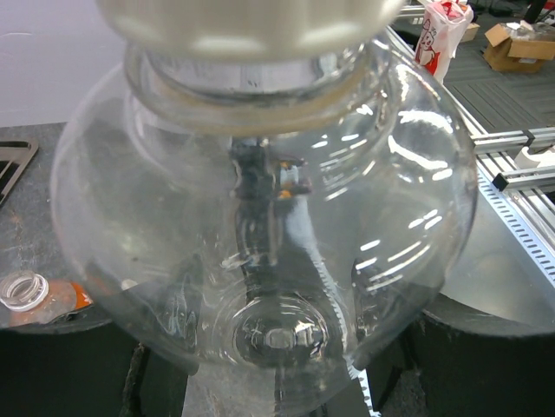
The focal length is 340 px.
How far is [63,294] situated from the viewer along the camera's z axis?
296 mm

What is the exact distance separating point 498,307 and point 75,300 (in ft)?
1.82

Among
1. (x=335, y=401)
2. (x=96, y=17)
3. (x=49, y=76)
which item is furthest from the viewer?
(x=49, y=76)

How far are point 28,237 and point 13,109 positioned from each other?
363mm

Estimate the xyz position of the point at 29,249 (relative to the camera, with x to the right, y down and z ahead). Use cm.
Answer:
(-39.9, 6.3, 53.1)

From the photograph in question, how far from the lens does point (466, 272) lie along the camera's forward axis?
543mm

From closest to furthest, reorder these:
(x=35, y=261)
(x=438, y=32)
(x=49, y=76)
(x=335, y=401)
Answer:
(x=335, y=401)
(x=35, y=261)
(x=49, y=76)
(x=438, y=32)

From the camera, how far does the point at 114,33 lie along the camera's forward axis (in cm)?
66.1

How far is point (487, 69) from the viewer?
2.44 m

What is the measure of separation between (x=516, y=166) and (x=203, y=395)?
2.439 feet

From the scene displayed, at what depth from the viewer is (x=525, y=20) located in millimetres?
2520

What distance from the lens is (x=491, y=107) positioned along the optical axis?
210.1 cm

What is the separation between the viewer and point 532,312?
1.653 feet

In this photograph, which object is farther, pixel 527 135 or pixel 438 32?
pixel 438 32

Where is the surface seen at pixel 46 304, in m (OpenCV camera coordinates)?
(-0.198, 0.079, 0.282)

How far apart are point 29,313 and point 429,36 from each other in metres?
0.91

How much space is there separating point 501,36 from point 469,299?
2662 mm

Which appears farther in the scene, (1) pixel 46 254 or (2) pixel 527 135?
(2) pixel 527 135

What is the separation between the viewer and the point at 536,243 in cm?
58.7

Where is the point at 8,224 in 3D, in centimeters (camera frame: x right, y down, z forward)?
(-45.6, 2.5, 55.9)

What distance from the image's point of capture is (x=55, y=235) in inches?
21.70

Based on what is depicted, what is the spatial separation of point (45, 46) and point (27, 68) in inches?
2.56
